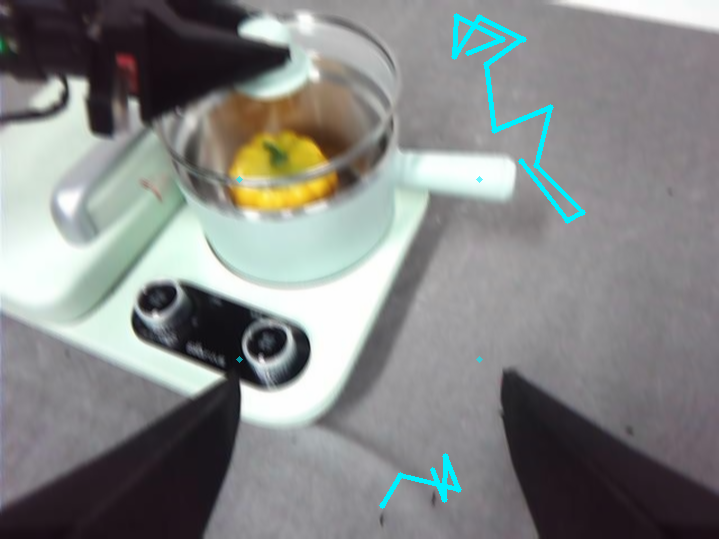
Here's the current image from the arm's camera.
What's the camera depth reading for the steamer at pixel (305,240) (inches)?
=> 13.0 in or so.
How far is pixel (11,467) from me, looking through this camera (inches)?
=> I'd say 14.2 in.
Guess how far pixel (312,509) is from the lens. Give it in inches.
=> I'd estimate 13.4 in.
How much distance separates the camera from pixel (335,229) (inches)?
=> It's 13.0 in away.
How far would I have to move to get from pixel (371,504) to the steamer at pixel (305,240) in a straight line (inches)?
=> About 7.2 in, straight-line.
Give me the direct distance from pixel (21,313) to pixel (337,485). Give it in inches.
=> Approximately 10.0 in.
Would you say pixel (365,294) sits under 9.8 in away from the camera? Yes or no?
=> no
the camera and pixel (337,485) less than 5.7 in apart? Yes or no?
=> no
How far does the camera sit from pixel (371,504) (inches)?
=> Estimated at 13.4 in.
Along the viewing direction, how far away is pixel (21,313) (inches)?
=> Looks like 14.3 in.
